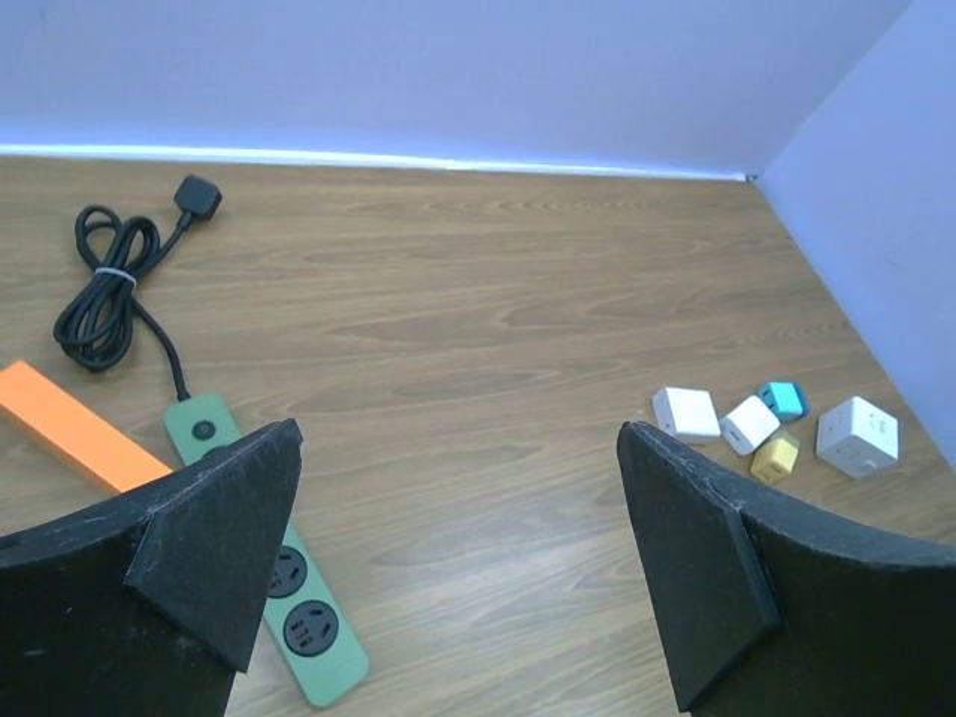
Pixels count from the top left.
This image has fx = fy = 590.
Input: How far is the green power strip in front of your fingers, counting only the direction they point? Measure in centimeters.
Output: 1.3 cm ahead.
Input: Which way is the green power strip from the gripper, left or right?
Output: From what I can see, left.
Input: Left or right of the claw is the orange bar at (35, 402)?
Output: Going by the photo, left.
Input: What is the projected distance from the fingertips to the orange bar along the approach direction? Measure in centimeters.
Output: It's 15.5 cm.
